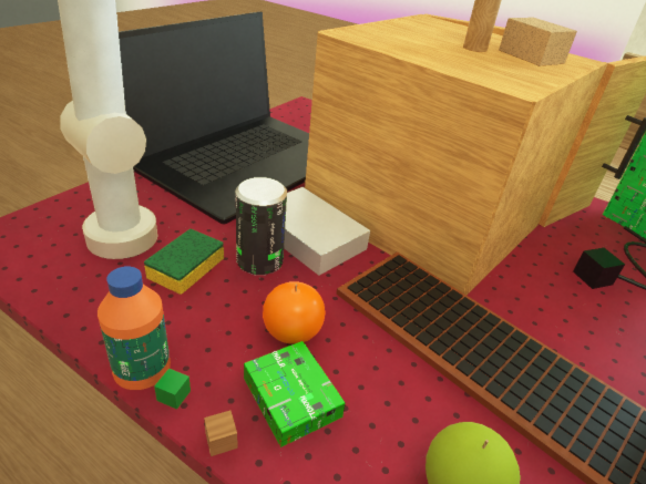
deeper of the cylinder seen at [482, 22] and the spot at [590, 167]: the spot at [590, 167]
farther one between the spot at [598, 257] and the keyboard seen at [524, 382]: the spot at [598, 257]
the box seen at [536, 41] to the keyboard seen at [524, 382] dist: 42.8 cm
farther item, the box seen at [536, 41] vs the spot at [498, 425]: the box seen at [536, 41]
